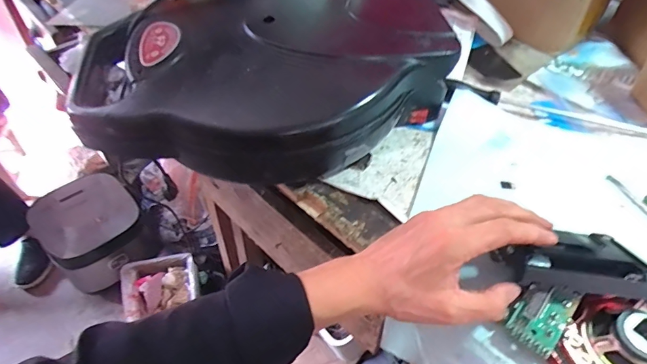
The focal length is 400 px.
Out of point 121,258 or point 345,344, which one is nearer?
point 345,344

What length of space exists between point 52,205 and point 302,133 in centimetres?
97.4

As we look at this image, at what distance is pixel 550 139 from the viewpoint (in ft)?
1.635

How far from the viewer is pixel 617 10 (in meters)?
0.654

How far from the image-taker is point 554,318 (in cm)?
31.3

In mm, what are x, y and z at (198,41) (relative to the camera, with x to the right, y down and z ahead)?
(-141, -159, 452)

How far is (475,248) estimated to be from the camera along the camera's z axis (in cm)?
29.8

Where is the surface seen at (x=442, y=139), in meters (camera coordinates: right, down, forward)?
(0.144, -0.051, 0.484)

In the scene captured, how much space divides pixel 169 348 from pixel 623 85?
65.7 centimetres

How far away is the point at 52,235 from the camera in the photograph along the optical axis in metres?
1.075

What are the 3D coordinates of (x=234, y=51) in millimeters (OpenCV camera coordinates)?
(-95, -138, 423)

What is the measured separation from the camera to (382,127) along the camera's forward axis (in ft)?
1.420

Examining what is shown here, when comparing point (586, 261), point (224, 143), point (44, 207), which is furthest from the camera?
point (44, 207)

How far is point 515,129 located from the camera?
1.665ft

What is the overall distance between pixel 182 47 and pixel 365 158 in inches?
9.29

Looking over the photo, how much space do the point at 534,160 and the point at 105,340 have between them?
470mm

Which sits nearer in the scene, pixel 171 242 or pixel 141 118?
pixel 141 118

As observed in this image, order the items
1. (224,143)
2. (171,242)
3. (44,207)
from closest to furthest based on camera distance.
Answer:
(224,143) → (44,207) → (171,242)

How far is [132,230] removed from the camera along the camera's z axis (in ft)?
3.485

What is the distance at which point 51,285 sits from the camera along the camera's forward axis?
43.49 inches

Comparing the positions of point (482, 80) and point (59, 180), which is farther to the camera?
point (59, 180)

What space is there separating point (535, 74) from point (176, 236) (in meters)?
1.021

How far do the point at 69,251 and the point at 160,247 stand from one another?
9.41 inches
